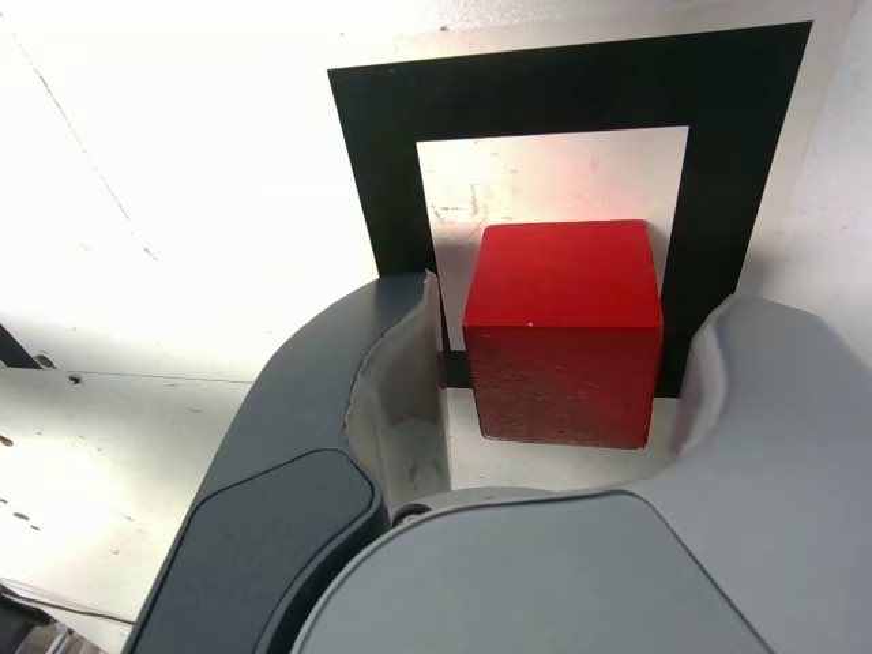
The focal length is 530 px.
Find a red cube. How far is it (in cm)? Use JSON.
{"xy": [562, 319], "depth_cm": 10.9}
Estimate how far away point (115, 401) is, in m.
0.238
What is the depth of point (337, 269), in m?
0.160
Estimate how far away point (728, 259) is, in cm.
13.2
